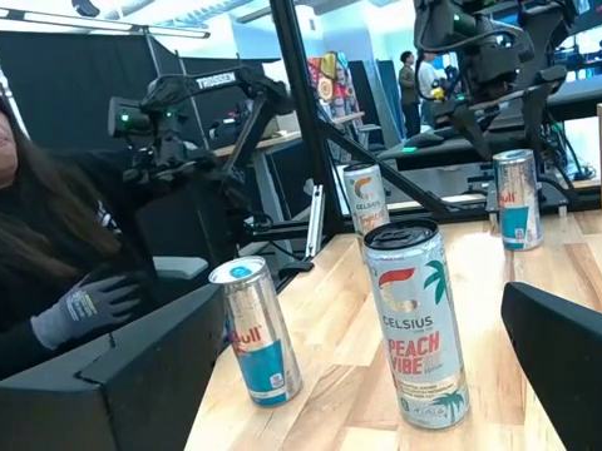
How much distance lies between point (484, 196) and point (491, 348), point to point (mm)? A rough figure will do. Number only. 504
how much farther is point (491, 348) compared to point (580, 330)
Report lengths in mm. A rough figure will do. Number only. 303
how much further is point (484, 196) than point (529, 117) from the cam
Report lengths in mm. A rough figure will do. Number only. 263
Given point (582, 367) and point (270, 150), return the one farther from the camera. point (270, 150)
